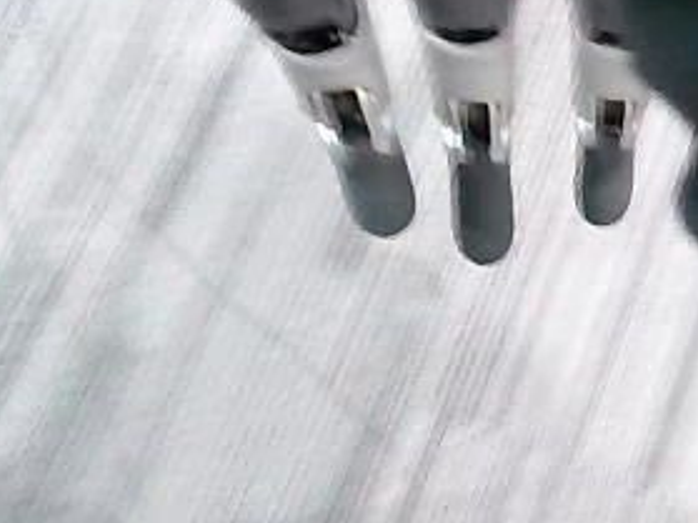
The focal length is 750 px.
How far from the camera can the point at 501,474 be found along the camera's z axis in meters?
0.559

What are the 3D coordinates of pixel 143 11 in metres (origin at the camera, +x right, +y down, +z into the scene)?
(-0.131, -0.167, 0.593)

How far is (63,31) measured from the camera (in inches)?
23.07

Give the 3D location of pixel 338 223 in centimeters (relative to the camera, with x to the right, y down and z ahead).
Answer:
(-0.5, -2.7, 58.2)

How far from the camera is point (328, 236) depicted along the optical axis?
0.580 m

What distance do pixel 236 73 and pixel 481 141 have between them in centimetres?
44.3

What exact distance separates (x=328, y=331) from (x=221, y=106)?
0.174 metres

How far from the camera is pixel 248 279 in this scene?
0.572m

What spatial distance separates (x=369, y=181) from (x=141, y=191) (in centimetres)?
43.6

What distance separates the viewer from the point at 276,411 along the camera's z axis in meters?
0.557

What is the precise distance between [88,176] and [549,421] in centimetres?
36.5

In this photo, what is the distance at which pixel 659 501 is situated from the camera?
0.562 meters

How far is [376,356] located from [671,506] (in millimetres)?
272

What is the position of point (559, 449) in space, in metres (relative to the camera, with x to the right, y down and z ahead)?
(0.161, 0.147, 0.565)

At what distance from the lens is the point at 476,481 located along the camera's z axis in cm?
55.6

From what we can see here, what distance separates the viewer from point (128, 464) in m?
0.546

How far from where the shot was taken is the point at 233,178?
22.91 inches

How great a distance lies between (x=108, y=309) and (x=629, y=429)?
0.390 m
